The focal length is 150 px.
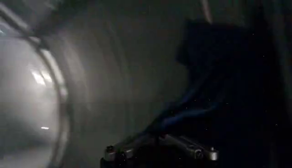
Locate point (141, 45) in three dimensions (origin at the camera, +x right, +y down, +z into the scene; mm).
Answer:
(-6, -47, 177)

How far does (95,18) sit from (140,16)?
0.052m

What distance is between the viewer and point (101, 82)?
181 millimetres

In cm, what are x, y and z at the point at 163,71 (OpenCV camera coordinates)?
(2.0, -1.7, 17.8)

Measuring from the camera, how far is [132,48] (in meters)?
0.177

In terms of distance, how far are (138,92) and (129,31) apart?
71mm

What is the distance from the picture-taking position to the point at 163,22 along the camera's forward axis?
0.174 m

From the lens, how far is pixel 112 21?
0.568ft

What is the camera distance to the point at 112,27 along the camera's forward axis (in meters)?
0.174

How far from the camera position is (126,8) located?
17.2cm

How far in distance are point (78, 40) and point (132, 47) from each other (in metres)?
0.063

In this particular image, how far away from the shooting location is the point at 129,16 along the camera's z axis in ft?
0.568

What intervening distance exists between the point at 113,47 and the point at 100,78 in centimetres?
4.0

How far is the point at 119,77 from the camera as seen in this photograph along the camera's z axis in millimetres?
180
